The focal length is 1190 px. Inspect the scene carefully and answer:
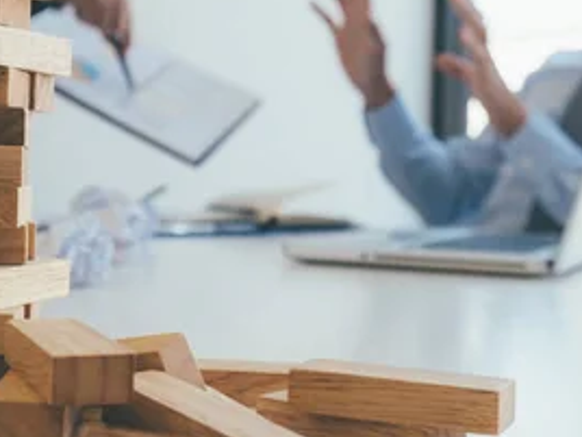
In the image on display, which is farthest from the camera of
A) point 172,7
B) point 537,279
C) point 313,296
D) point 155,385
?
point 172,7

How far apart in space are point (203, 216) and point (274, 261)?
1.98 ft

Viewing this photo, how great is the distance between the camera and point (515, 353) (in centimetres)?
84

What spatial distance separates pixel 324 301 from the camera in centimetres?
110

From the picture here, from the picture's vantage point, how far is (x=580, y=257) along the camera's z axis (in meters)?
1.47

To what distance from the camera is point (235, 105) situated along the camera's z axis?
1.70 m

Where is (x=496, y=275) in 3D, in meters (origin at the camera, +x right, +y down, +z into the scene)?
(0.23, 0.06, 1.36)

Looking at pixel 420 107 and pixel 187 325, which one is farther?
pixel 420 107

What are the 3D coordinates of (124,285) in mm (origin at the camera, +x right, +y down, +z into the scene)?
(-161, 65, 1154)

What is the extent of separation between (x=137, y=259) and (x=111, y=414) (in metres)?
0.89

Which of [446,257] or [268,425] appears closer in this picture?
[268,425]

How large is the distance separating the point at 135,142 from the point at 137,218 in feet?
5.24

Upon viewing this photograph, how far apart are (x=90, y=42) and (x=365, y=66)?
2.02 ft

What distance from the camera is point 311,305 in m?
1.07

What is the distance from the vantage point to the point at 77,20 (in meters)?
2.04

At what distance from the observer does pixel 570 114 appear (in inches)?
85.9

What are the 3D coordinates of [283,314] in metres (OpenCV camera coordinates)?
(-0.01, 0.08, 1.01)

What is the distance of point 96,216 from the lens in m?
1.28

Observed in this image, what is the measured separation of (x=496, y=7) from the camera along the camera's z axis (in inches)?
133

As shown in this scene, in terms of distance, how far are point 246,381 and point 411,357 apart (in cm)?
25

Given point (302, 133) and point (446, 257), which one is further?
point (302, 133)

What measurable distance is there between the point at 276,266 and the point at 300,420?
2.81 ft

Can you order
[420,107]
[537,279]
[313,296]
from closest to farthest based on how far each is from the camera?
[313,296] → [537,279] → [420,107]
